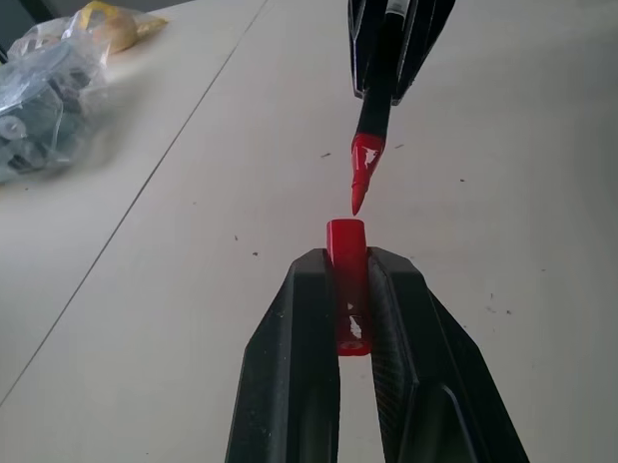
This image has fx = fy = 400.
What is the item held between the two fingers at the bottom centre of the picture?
It looks like a red pen or marker cap.
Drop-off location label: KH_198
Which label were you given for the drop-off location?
KH_198
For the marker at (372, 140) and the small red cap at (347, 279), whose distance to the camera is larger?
marker
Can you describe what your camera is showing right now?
Two dark grippers are working over a pale tabletop scattered with small dark marks. The nearer one grips a red cylindrical piece, while the other, coming in from the top, holds a dark pen-like item with a red pointed end aimed at it. Some items in clear plastic bags sit off to one side, past a thin dark line on the surface.
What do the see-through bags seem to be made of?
Clear plastic
